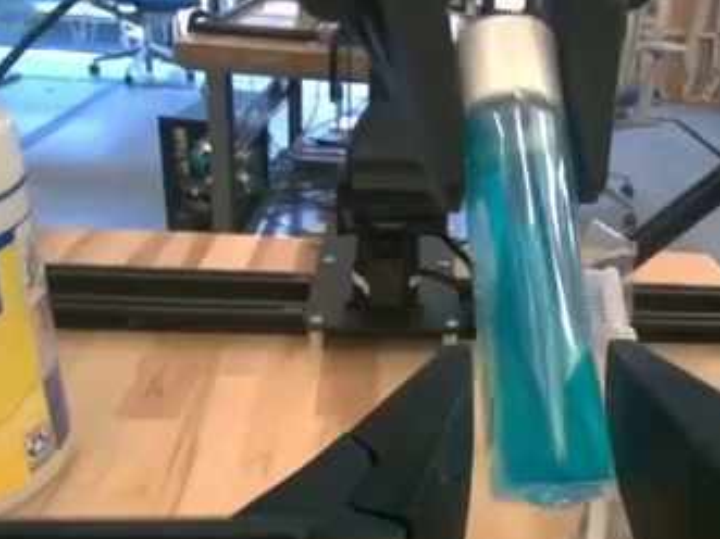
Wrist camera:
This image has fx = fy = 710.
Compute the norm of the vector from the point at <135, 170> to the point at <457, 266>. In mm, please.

2831 millimeters

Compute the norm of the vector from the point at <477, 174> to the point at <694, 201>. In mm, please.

467 millimeters

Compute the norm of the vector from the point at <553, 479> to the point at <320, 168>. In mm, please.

2666 millimeters

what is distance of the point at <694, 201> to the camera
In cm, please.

52.0 centimeters

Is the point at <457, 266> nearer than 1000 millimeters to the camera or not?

yes

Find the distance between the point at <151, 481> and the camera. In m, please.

0.452 meters

